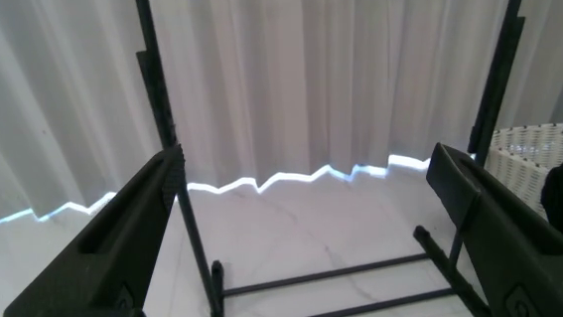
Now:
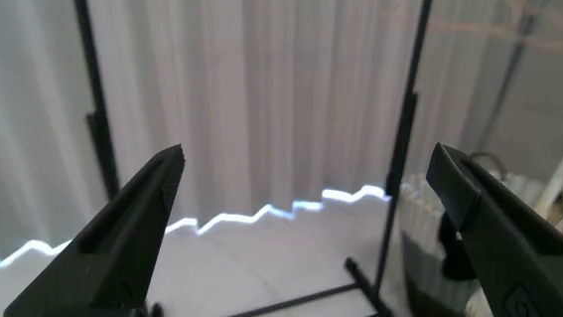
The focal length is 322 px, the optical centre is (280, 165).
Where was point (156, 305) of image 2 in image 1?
[216, 263]
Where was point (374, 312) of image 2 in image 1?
[449, 286]
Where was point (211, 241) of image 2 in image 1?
[268, 202]
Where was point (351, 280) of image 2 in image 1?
[421, 250]
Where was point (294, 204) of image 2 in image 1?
[356, 167]
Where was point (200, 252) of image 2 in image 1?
[258, 214]
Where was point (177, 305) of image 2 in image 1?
[234, 265]
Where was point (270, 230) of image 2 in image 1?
[330, 192]
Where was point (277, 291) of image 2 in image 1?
[338, 256]
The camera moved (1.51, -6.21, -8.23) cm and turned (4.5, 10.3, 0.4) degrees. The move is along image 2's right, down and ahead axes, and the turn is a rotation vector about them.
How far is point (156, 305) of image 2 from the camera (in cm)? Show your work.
Match in image 1: (216, 263)
Lens distortion: small
With the camera's turn undone = (216, 263) rotated by (-4.5, -10.3, -0.4) degrees = (151, 298)
Shift in y = 298 - 305 = -7 px, too small to triangulate
Depth ≈ 107.5 cm
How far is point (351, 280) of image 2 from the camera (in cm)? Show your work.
Match in image 1: (421, 250)
Lens distortion: small
With the camera's turn undone = (421, 250) rotated by (-4.5, -10.3, -0.4) degrees = (359, 271)
Shift in y = 271 - 280 = -9 px, too small to triangulate
Depth ≈ 124.1 cm
